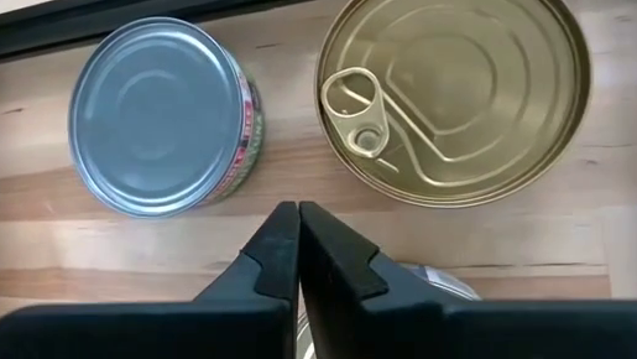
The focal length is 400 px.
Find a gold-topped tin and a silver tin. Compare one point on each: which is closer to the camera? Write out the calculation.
Gold-topped tin: pixel (452, 87), depth ≈ 13.9 cm
Silver tin: pixel (166, 123), depth ≈ 17.1 cm
Comparison: 13.9 < 17.1
Closer: gold-topped tin
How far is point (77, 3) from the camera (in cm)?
21.2
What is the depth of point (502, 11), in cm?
13.7
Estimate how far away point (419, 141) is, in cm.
14.1
